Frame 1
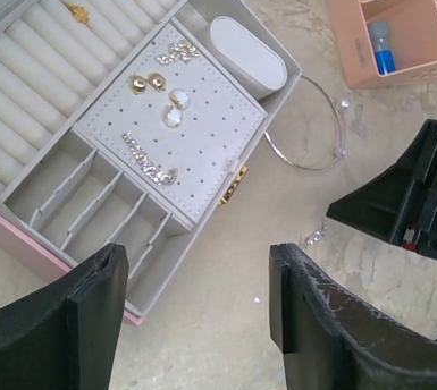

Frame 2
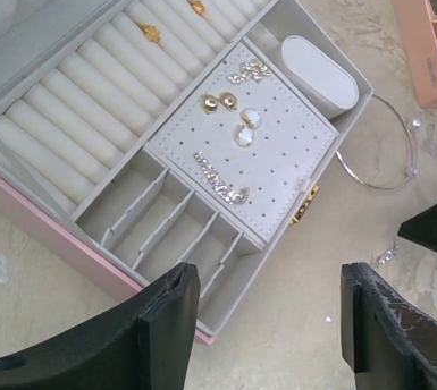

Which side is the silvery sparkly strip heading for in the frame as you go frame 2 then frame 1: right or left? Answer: left
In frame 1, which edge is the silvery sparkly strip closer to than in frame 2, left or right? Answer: left
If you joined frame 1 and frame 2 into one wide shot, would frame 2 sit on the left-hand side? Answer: yes
